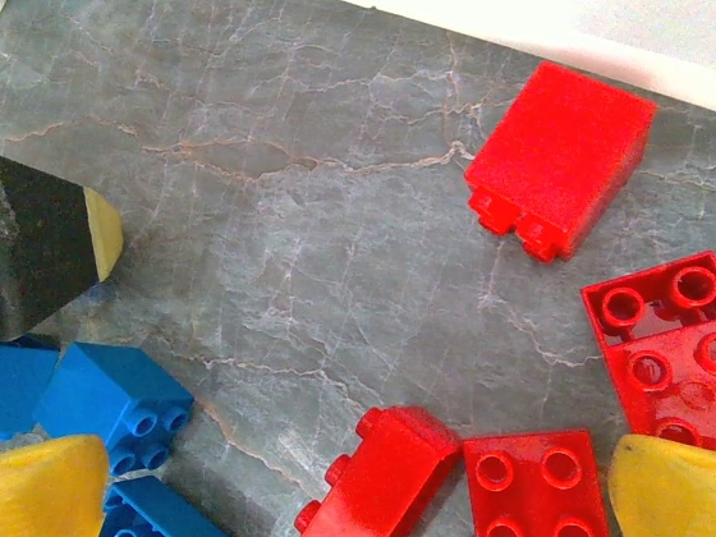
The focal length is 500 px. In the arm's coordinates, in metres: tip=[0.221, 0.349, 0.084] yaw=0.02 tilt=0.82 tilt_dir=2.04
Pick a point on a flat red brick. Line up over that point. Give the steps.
Flat red brick: pixel (535, 499)
Where the gripper would land: (419, 446)
Gap right in the picture ≈ 0.026 m
Gap up in the picture ≈ -0.013 m
Picture right, in the arm's axes = (cos(yaw), sin(yaw)) = (cos(0.02), sin(0.02)) = (1.000, 0.020)
Picture up, in the arm's axes = (-sin(yaw), cos(yaw)) = (-0.020, 1.000)
Move = gap right × picture right + gap up × picture up = 0.026 × (1.000, 0.020) + (-0.013) × (-0.020, 1.000) = (0.026, -0.012) m
New position = tip + move = (0.221, 0.349) + (0.026, -0.012) = (0.247, 0.337) m
Distance to move = √(0.026² + (-0.012)²) = 0.029 m
Already lined up (within 0.02 m)? 0.029 ≥ 0.02, so no
